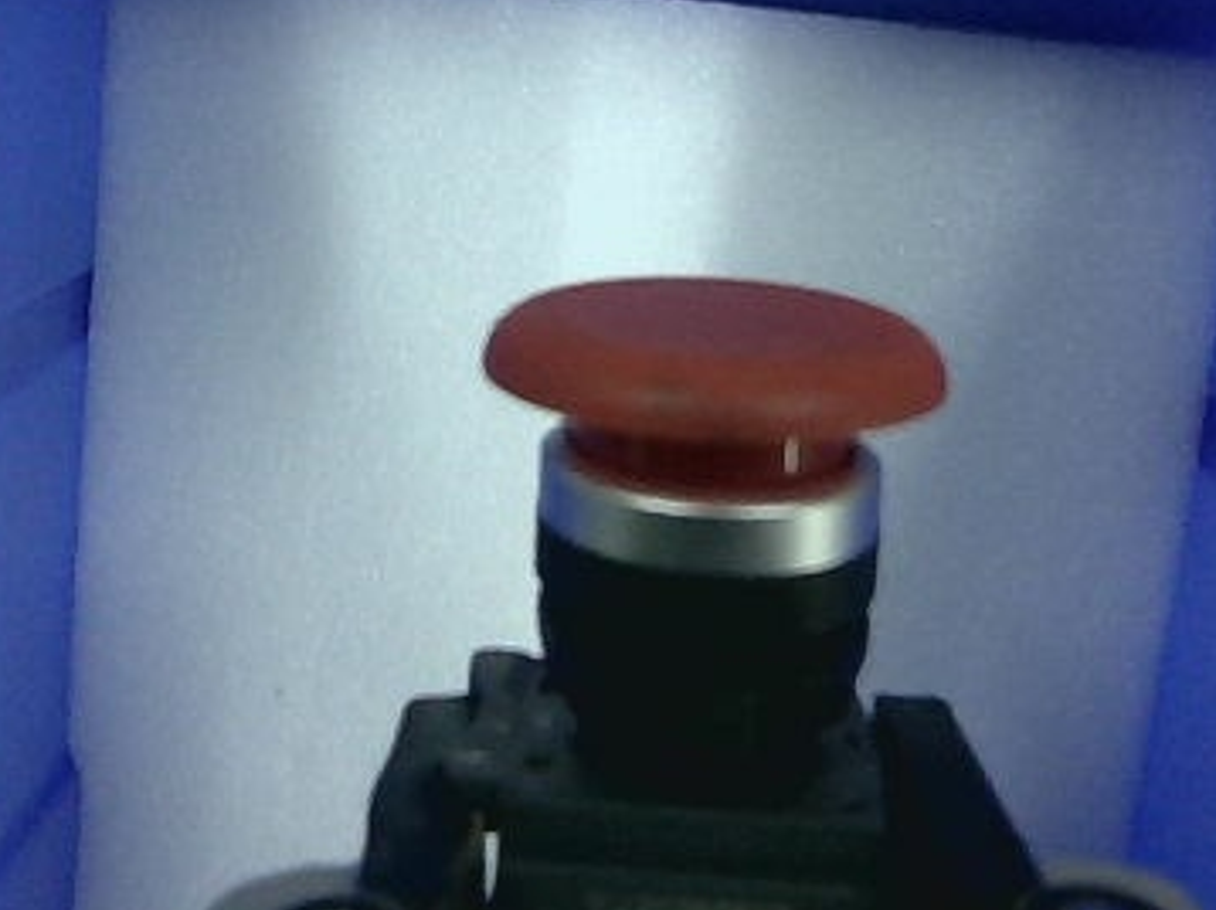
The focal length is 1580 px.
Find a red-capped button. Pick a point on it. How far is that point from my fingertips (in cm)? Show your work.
Where the fingertips would meet: at (673, 796), depth ≈ 16.0 cm
Red-capped button: at (691, 381), depth ≈ 13.4 cm
Forward = object depth − fingertip depth = 13.4 − 16.0 = -2.6 cm
Right of the fingertips ≈ 0.0 cm
Down from the fingertips ≈ -4.5 cm
Total distance = √(forward² + right² + down²) = √((-2.6)² + 0.0² + (-4.5)²) = 5.2 cm
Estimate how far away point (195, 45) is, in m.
0.24
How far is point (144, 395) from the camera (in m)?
0.25
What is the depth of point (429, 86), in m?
0.24
